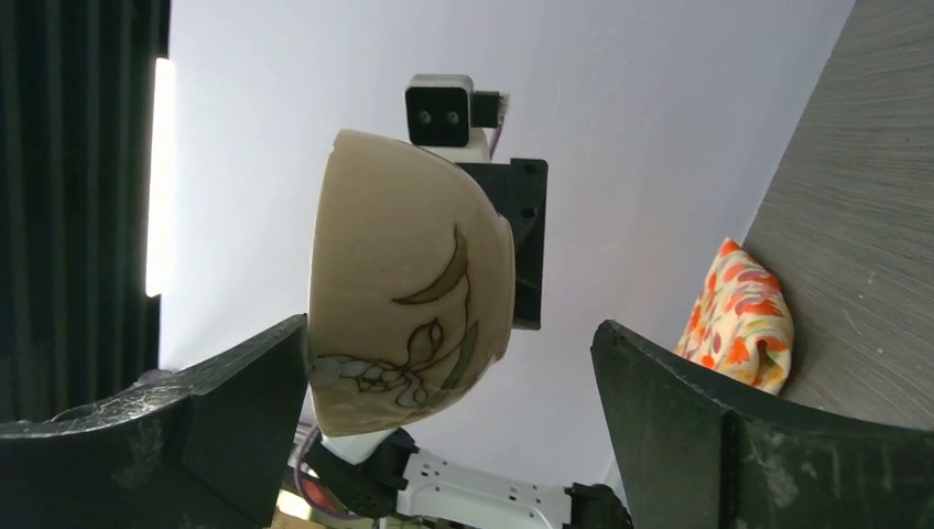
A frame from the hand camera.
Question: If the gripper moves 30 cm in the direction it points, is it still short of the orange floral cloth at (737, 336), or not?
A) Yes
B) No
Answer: B

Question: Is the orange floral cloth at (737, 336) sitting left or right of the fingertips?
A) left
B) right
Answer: B

